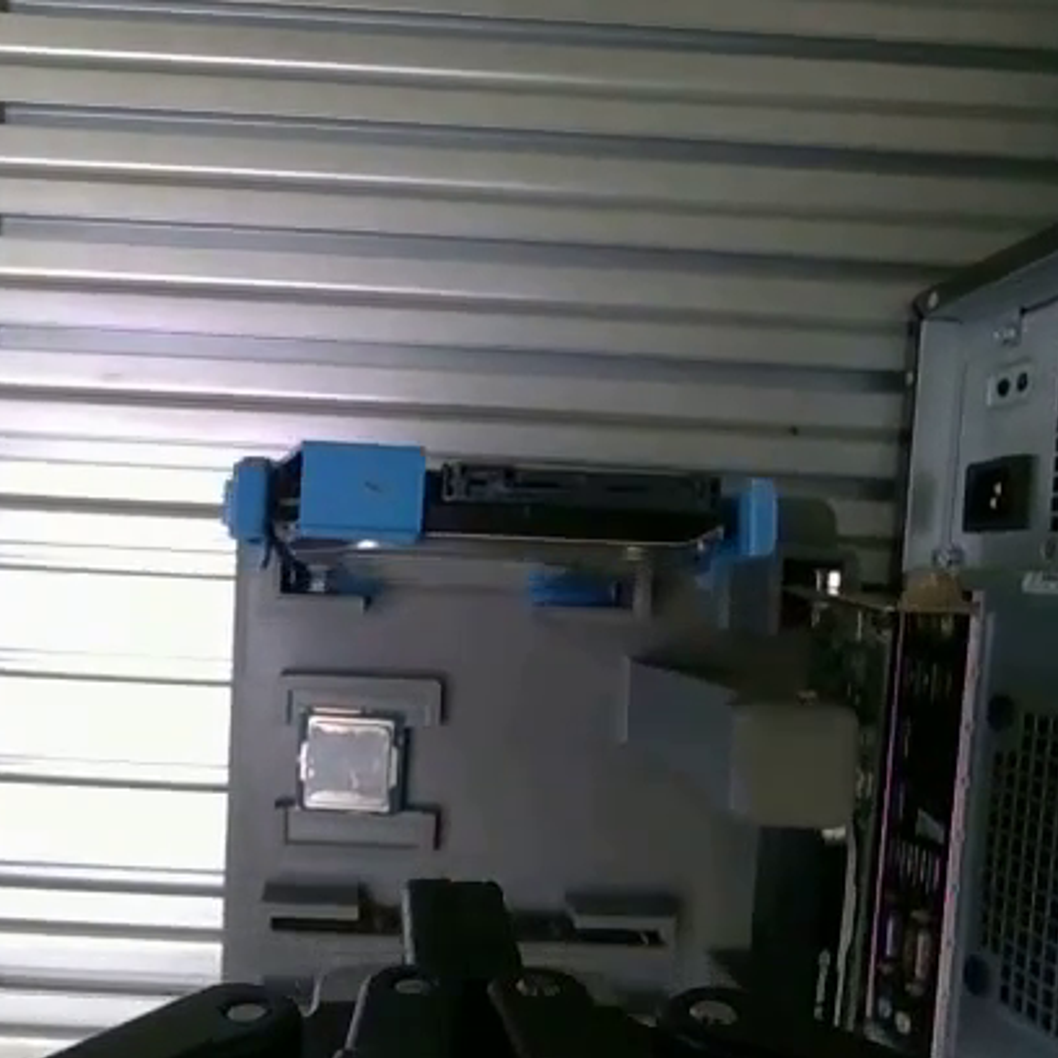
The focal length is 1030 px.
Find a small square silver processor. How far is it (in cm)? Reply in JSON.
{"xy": [346, 750], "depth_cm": 35.8}
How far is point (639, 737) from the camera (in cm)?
35.5
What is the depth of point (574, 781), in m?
0.37
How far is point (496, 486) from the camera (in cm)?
22.1
